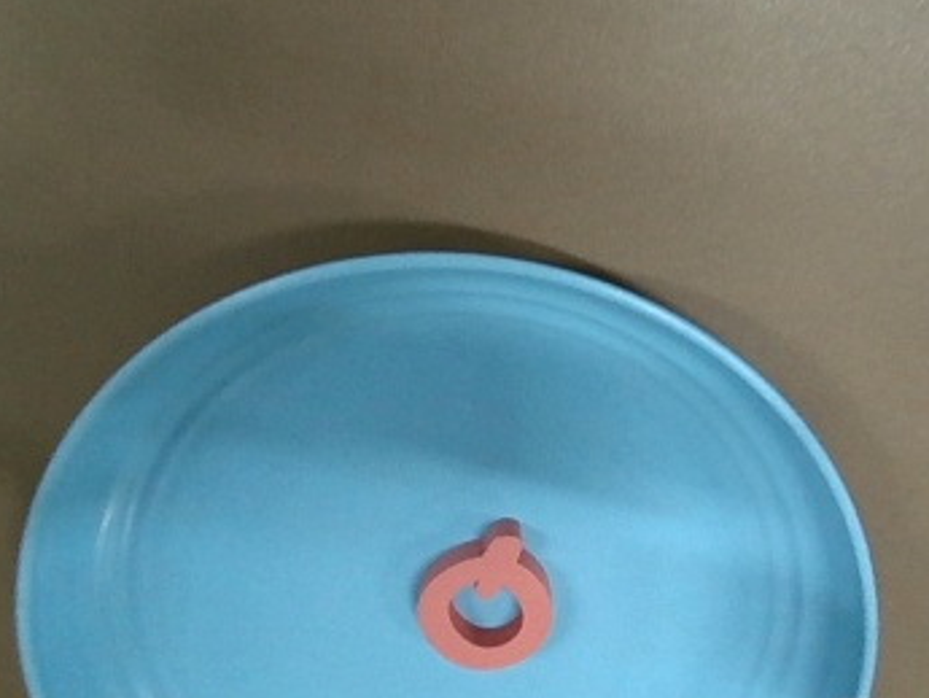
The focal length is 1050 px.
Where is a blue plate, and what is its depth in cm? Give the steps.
Location: (246, 510)
Edges: (20, 613), (873, 613)
Span in pixels = 873 − 20 = 853 px
Actual span ≈ 19.2 cm
Distance = focal length × actual span / span in pixels = 1050 × 19.2 / 853 = 23.6 cm
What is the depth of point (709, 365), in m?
0.224
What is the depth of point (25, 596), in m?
0.229
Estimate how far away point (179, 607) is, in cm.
25.3
